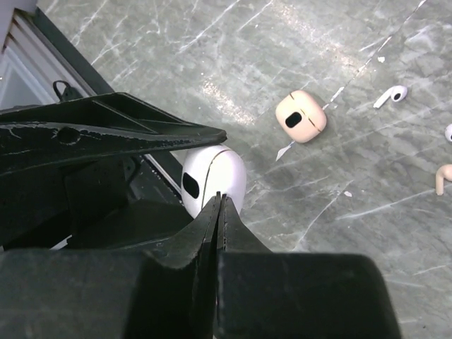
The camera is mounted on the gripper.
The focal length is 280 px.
What is the remaining forward travel for the fingers to reach the case at pixel x=211, y=176? Answer in mm.
13 mm.
What lateral correction lines the TCP up with the case at pixel x=211, y=176? Answer in mm.
5 mm left.
